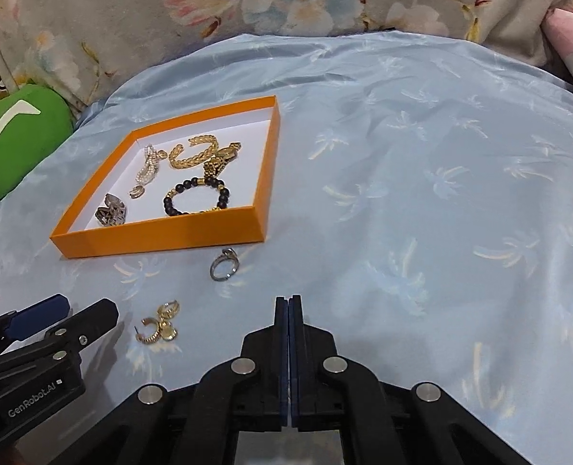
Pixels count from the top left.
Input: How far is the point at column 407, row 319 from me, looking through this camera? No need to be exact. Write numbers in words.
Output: Six inches.
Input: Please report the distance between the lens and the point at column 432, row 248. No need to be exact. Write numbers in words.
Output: Seven inches.
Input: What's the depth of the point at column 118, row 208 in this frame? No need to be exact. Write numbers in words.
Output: Ten inches.
